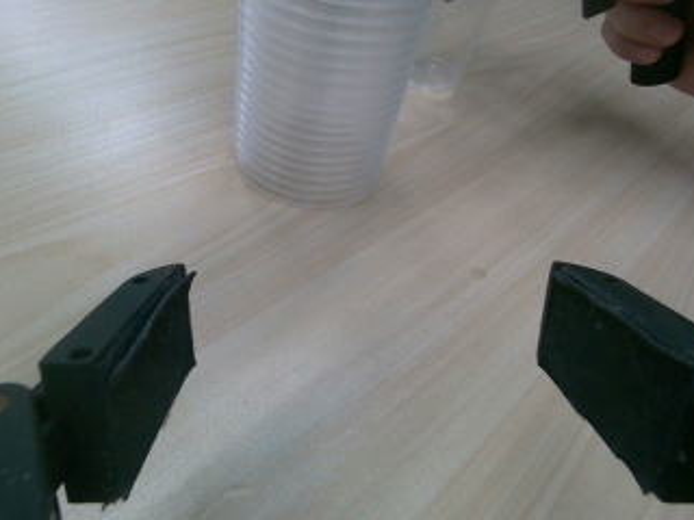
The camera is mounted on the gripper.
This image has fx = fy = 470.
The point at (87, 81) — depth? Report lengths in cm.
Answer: 23.8
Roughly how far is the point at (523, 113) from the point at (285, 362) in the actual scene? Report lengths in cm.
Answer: 23.3
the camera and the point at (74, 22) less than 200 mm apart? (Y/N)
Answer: N
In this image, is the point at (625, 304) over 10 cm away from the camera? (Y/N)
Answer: N
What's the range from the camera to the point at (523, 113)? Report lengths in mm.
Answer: 303
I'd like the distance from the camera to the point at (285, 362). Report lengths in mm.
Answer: 160
